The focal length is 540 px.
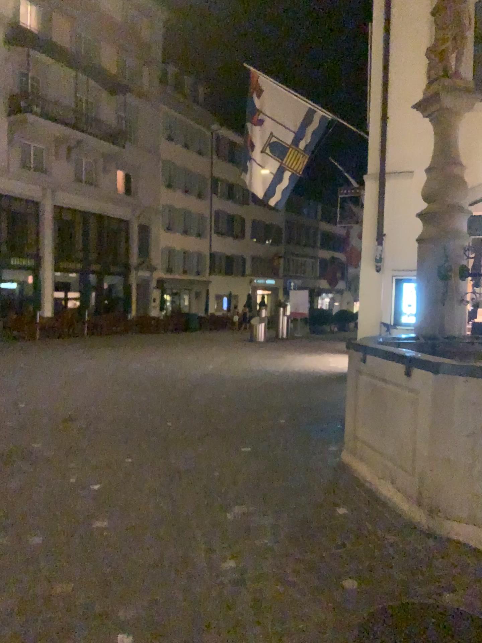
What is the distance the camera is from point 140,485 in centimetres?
430

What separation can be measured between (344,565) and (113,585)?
4.28ft

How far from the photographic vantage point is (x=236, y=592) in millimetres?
2891

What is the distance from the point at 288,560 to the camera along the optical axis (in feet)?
10.5

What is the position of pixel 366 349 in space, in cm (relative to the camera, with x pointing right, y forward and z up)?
(107, 455, -29)

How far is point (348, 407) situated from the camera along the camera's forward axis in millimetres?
4816

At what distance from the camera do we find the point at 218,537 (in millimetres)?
3475

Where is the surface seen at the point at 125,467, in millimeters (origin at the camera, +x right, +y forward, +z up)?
(-981, 4625, -1309)

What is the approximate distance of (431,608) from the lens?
106 inches

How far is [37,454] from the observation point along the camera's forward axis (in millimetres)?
4789

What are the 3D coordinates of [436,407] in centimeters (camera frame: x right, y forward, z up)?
(128, 350, -60)

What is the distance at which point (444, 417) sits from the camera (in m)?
3.44

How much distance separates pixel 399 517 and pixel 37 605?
7.62 ft

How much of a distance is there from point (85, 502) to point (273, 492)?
1.41m

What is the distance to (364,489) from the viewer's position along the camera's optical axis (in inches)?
165
